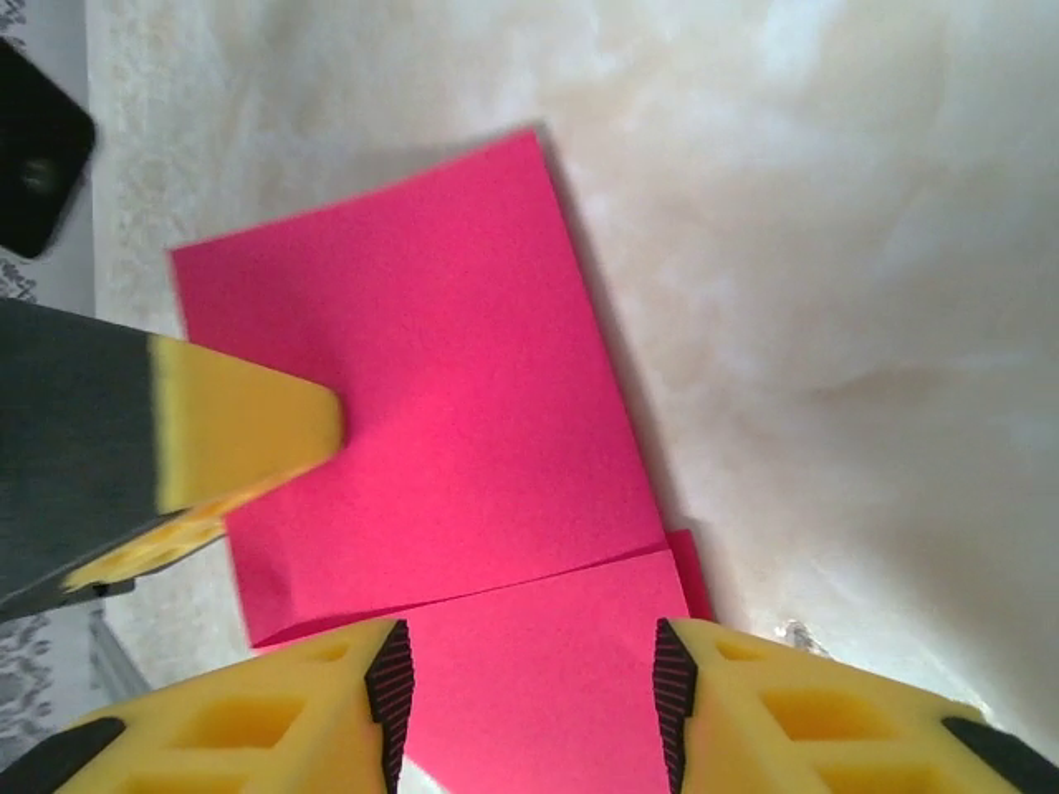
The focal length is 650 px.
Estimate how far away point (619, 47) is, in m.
0.138
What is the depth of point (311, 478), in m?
0.152
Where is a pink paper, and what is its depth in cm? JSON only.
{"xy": [427, 298], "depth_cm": 15.4}
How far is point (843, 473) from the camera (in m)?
0.108
